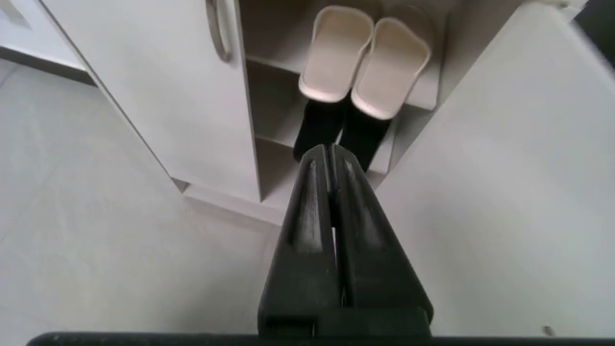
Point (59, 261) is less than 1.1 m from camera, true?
yes
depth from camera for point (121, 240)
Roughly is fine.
~87 cm
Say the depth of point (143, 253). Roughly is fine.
~86 cm
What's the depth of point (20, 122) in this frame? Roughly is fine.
~103 cm
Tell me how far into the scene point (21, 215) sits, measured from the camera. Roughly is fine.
~90 cm
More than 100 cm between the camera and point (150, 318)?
no
